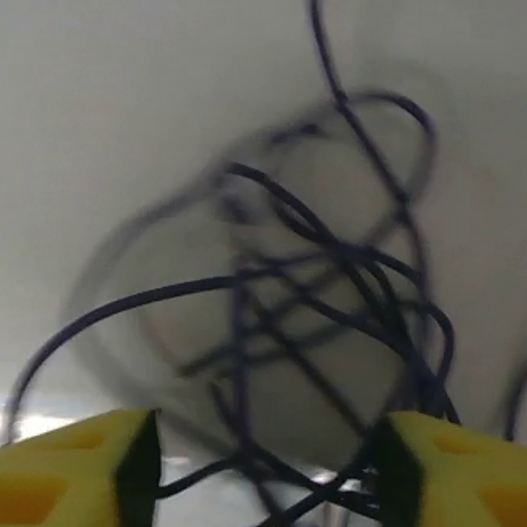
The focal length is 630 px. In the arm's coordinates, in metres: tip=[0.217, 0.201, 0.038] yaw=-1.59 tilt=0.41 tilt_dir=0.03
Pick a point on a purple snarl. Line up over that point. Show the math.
Purple snarl: pixel (297, 298)
Spot straight below the gripper: (272, 391)
Offset right in the image ≈ 0.005 m
Offset up in the image ≈ 0.017 m
Image right, in the arm's axes = (cos(yaw), sin(yaw)) = (cos(-1.59), sin(-1.59)) = (-0.019, -1.000)
Image up, in the arm's axes = (-sin(yaw), cos(yaw)) = (1.000, -0.019)
Move = offset right × image right + offset up × image up = 0.005 × (-0.019, -1.000) + 0.017 × (1.000, -0.019) = (0.017, -0.005) m
Target = tip + move = (0.217, 0.201) + (0.017, -0.005) = (0.234, 0.196) m
Distance to move = √(0.017² + (-0.005)²) = 0.018 m
Lined up before the move (within 0.02 m)? 0.018 < 0.02, so yes
